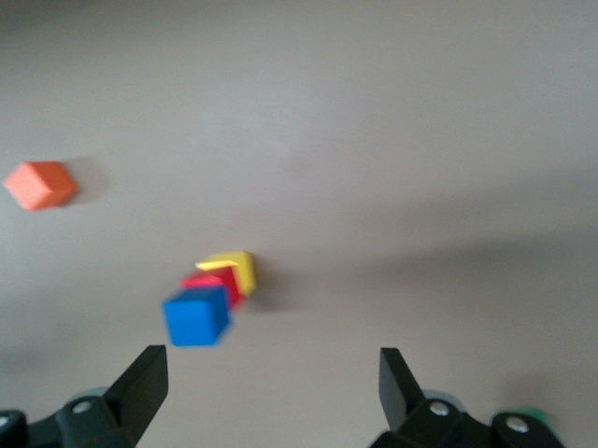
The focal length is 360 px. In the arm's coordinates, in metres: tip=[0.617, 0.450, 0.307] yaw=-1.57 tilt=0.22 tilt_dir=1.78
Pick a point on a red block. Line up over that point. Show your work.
Red block: pixel (222, 275)
Where the gripper would land: (342, 233)
Offset right in the picture ≈ -0.126 m
Offset up in the picture ≈ -0.037 m
Picture right, in the arm's axes = (cos(yaw), sin(yaw)) = (cos(-1.57), sin(-1.57)) = (0.001, -1.000)
Picture up, in the arm's axes = (-sin(yaw), cos(yaw)) = (1.000, 0.001)
Move = offset right × picture right + offset up × picture up = -0.126 × (0.001, -1.000) + (-0.037) × (1.000, 0.001) = (-0.037, 0.126) m
Target = tip + move = (0.617, 0.450) + (-0.037, 0.126) = (0.580, 0.576) m
Distance to move = √((-0.037)² + 0.126²) = 0.131 m
Lined up already (within 0.02 m)? 0.131 ≥ 0.02, so no
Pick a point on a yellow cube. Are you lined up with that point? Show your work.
Yellow cube: pixel (241, 261)
Where the gripper would land: (342, 233)
Offset right in the picture ≈ -0.126 m
Offset up in the picture ≈ -0.036 m
Picture right, in the arm's axes = (cos(yaw), sin(yaw)) = (cos(-1.57), sin(-1.57)) = (0.001, -1.000)
Picture up, in the arm's axes = (-sin(yaw), cos(yaw)) = (1.000, 0.001)
Move = offset right × picture right + offset up × picture up = -0.126 × (0.001, -1.000) + (-0.036) × (1.000, 0.001) = (-0.036, 0.126) m
Target = tip + move = (0.617, 0.450) + (-0.036, 0.126) = (0.581, 0.576) m
Distance to move = √((-0.036)² + 0.126²) = 0.131 m
Lined up (within 0.02 m)? 0.131 ≥ 0.02, so no
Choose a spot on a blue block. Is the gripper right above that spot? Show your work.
Blue block: pixel (196, 315)
Where the gripper would land: (342, 233)
Offset right in the picture ≈ -0.125 m
Offset up in the picture ≈ -0.056 m
Picture right, in the arm's axes = (cos(yaw), sin(yaw)) = (cos(-1.57), sin(-1.57)) = (0.001, -1.000)
Picture up, in the arm's axes = (-sin(yaw), cos(yaw)) = (1.000, 0.001)
Move = offset right × picture right + offset up × picture up = -0.125 × (0.001, -1.000) + (-0.056) × (1.000, 0.001) = (-0.056, 0.125) m
Target = tip + move = (0.617, 0.450) + (-0.056, 0.125) = (0.561, 0.575) m
Distance to move = √((-0.056)² + 0.125²) = 0.137 m
Lined up (within 0.02 m)? 0.137 ≥ 0.02, so no
